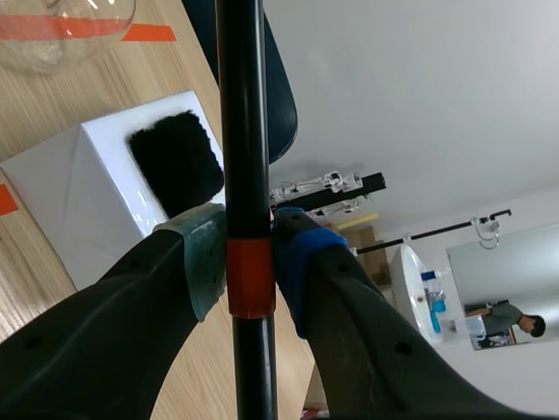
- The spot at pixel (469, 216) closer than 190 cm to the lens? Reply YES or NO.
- NO
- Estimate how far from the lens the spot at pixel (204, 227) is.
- Seen from the camera, the spot at pixel (204, 227) lies at a depth of 10.2 cm.
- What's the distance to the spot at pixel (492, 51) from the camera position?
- The depth of the spot at pixel (492, 51) is 146.0 cm.
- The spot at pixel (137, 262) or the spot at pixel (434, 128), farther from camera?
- Depth comparison of the spot at pixel (137, 262) and the spot at pixel (434, 128): the farther is the spot at pixel (434, 128).
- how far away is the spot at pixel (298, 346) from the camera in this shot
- From the lens, the spot at pixel (298, 346) is about 62.2 cm away.
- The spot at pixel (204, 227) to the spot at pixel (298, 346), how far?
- The distance of the spot at pixel (204, 227) from the spot at pixel (298, 346) is about 56.2 cm.
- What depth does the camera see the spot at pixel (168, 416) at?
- Measured from the camera, the spot at pixel (168, 416) is 34.9 cm away.
